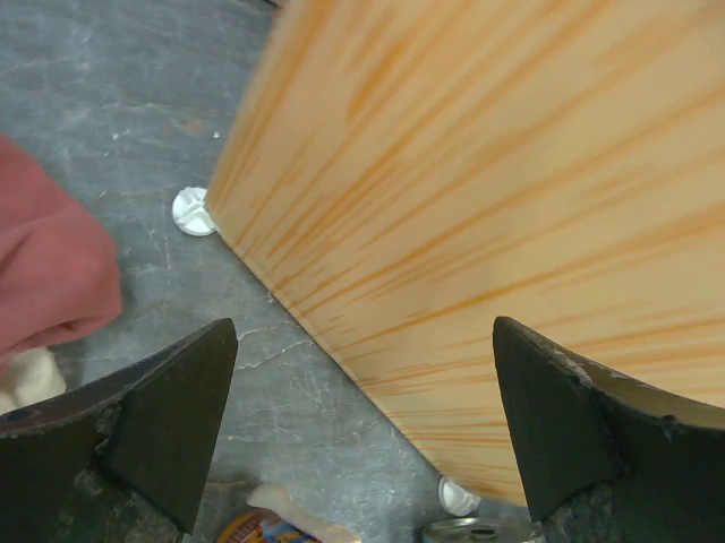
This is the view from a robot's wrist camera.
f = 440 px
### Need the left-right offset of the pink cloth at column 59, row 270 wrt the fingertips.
Left by 14.3 centimetres.

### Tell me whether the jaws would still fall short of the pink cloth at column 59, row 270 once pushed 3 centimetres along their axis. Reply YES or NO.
YES.

